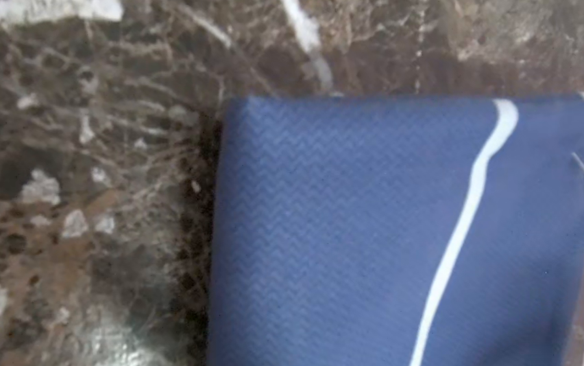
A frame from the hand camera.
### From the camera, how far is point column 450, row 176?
The camera is 13.7 centimetres from point column 450, row 176.

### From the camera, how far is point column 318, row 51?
The camera is 12.0 centimetres from point column 318, row 51.

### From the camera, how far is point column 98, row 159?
The camera is 8.5 centimetres from point column 98, row 159.

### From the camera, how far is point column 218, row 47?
The camera is 10.1 centimetres from point column 218, row 47.

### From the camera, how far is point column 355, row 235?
The camera is 11.5 centimetres from point column 355, row 235.

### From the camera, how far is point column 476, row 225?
The camera is 15.2 centimetres from point column 476, row 225.

